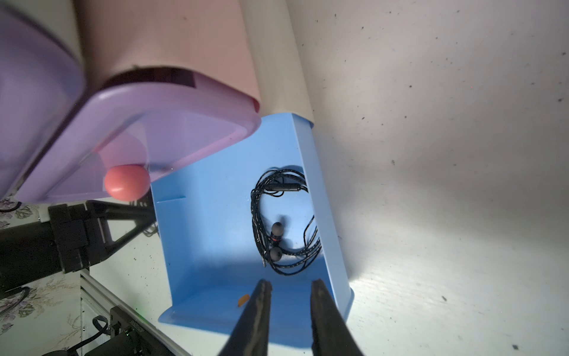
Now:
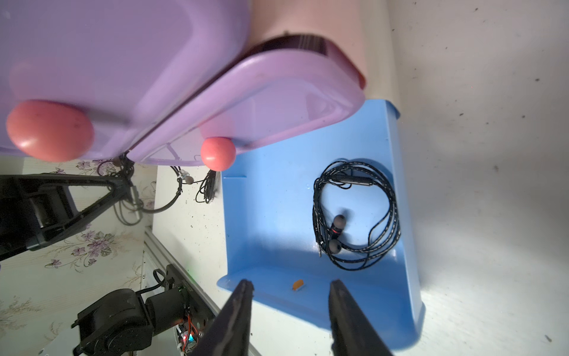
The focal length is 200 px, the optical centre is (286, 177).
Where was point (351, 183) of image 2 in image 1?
[283, 191]
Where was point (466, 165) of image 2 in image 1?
[372, 162]
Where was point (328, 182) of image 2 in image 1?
[263, 192]
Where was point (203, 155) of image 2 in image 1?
[107, 187]
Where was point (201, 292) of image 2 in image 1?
[154, 329]
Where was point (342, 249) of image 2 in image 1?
[283, 255]
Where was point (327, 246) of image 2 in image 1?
[269, 254]
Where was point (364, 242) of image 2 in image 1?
[302, 244]
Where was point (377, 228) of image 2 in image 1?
[309, 229]
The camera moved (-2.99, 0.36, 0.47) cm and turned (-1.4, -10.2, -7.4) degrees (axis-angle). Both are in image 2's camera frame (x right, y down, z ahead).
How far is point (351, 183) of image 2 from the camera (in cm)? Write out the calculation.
Same point in image 1: (283, 191)
Lens distortion: small
Corrected for the turn = (283, 191) rotated by (1.4, 10.2, 7.4) degrees = (317, 188)
Parallax in x = 317 − 351 = -34 px
Pixels from centre = 317 − 286 = 31 px
Depth = (focal length × move right − pixels from centre × move ahead) ÷ parallax = (200 × (-2.99) − 31 × 0.47) ÷ (-34) = (-598 − 14.57) ÷ (-34) = -612.57 ÷ (-34) = 18.0 cm
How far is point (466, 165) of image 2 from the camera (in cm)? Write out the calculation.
Same point in image 1: (372, 162)
Lens distortion: small
Corrected for the turn = (372, 162) rotated by (1.4, 10.2, 7.4) degrees = (420, 170)
Parallax in x = 420 − 466 = -46 px
Pixels from centre = 420 − 286 = 134 px
Depth = (focal length × move right − pixels from centre × move ahead) ÷ parallax = (200 × (-2.99) − 134 × 0.47) ÷ (-46) = (-598 − 62.98) ÷ (-46) = -660.98 ÷ (-46) = 14.4 cm
